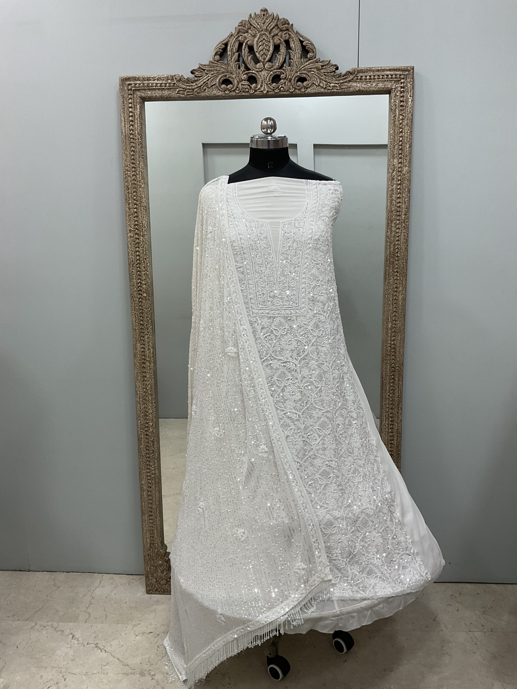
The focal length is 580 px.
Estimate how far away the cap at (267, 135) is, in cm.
158.2
